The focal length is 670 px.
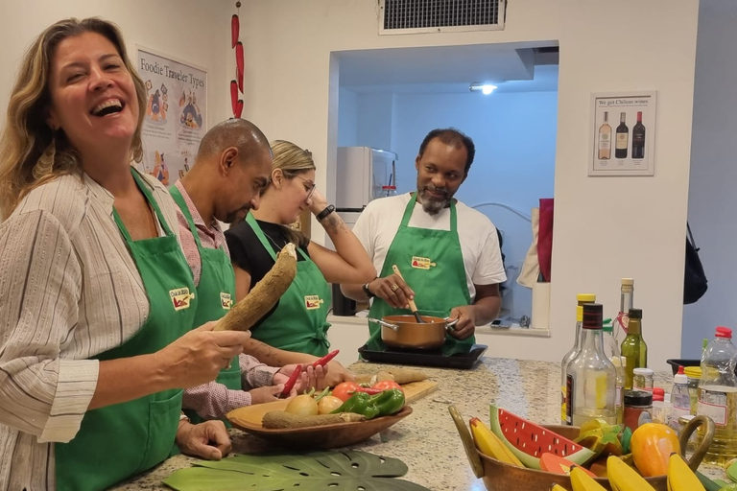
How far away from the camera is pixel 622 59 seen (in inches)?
128

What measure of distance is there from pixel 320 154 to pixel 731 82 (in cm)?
266

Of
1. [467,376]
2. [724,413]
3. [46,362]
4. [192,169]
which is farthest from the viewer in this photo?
[467,376]

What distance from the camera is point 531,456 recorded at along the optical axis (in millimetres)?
1044

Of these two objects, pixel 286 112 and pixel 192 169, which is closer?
pixel 192 169

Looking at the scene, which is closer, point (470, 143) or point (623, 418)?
point (623, 418)

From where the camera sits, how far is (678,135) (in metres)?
3.19

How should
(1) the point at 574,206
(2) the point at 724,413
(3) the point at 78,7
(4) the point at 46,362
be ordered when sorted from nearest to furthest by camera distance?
(4) the point at 46,362 → (2) the point at 724,413 → (3) the point at 78,7 → (1) the point at 574,206

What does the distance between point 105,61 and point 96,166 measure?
7.3 inches

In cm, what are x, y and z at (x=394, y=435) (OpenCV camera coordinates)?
(6, 41, 145)

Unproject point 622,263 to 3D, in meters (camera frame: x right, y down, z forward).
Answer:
(1.24, 0.09, 3.27)

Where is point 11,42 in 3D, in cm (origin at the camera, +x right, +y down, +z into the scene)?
(-134, -76, 252)

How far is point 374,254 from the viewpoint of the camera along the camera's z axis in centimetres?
292

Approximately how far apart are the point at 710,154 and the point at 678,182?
134 cm

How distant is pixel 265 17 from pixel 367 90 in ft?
7.21

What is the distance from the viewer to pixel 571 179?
3.34 metres

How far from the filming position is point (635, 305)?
3238 millimetres

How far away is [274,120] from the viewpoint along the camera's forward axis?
3.81 meters

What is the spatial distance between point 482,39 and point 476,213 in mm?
1054

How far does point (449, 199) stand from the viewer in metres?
2.91

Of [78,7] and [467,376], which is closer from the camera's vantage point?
[467,376]

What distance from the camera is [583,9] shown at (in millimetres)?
3295

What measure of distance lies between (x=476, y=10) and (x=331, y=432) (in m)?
2.73
